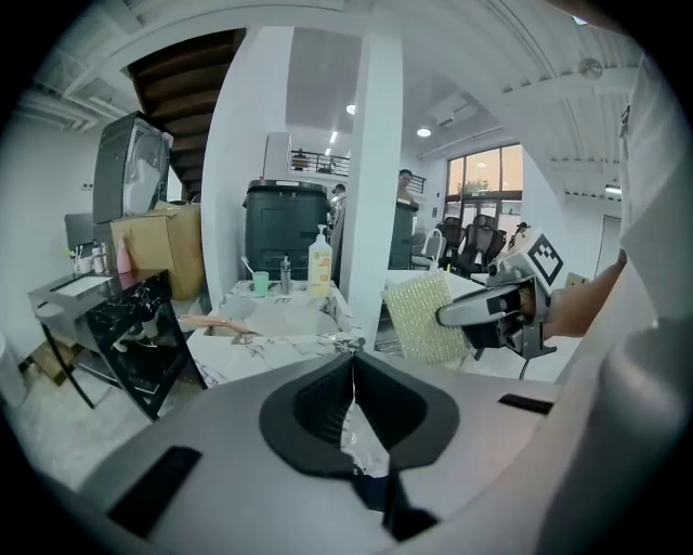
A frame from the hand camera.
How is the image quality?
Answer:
The room is brightly lit, but the fisheye lens bends the scene and darkens the corners.
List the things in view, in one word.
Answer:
Cup, bottles, box, sink, cloth, table, stairs, chairs, gripper, pillar, window
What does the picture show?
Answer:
A wide fisheye view over a gripper's dark jaws shows a marble-patterned washstand with a cup and bottles, a second gripper holding a yellowish cloth or sponge, and a large white room behind.
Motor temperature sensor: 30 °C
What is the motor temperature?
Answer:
30 °C
Point (328,158) — depth (m)? Leave out the unit.
Answer:
5.696
